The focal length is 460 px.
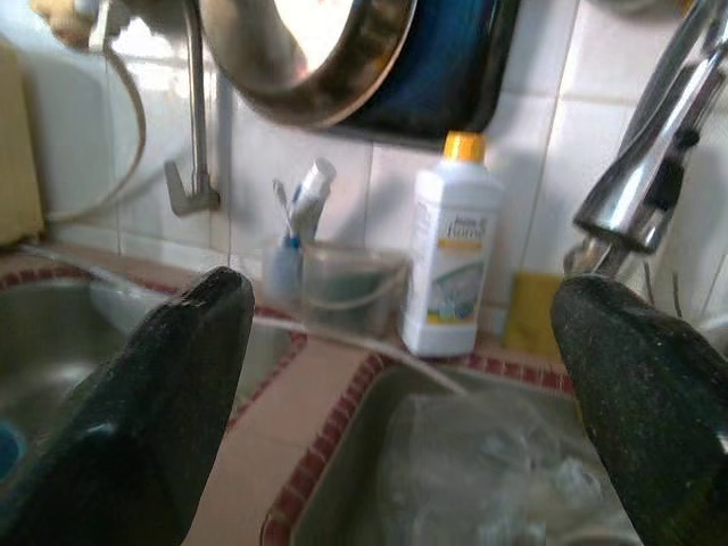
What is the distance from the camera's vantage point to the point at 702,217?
46.1cm

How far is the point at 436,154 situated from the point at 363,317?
0.680ft

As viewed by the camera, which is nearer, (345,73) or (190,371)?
(190,371)

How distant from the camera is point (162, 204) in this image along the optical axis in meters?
0.652

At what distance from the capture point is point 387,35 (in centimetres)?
43.2

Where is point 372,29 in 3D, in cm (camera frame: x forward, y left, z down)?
(42.5, -0.8, -22.2)

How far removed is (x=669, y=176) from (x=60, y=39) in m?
0.484

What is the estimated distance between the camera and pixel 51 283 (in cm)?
60.7

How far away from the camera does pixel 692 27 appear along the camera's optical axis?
1.135 feet

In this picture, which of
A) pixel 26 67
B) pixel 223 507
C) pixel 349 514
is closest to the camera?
pixel 223 507

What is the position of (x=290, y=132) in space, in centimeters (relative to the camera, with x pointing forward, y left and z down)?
(56.8, 9.1, -16.7)

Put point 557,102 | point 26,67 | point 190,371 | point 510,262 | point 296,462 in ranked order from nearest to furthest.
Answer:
1. point 190,371
2. point 296,462
3. point 557,102
4. point 510,262
5. point 26,67

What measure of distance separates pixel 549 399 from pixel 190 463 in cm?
47.0

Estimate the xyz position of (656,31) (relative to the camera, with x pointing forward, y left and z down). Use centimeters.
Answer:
(43.4, -28.0, -22.5)

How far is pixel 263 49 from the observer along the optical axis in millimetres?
477

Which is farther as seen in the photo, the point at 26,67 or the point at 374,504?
the point at 26,67

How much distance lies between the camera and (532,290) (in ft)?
1.659

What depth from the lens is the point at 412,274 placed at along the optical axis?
48.7 cm

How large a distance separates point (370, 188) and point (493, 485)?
352 mm

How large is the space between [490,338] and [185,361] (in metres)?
0.515

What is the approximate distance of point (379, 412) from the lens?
1.513 feet

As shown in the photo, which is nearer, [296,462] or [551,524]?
[296,462]
